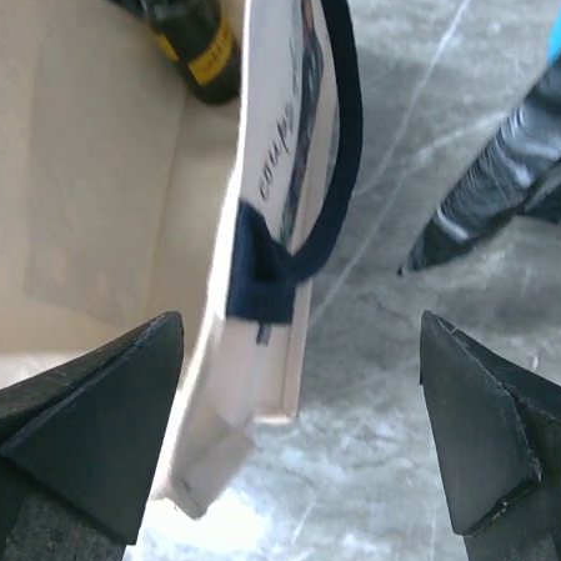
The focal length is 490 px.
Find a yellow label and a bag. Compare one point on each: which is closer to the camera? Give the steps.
Yellow label: pixel (208, 66), depth: about 39.0 cm
Bag: pixel (85, 201), depth: about 32.5 cm
Comparison: 32.5 < 39.0
Closer: bag
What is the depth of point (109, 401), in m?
0.098
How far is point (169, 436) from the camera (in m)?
0.141
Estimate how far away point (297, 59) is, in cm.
21.9
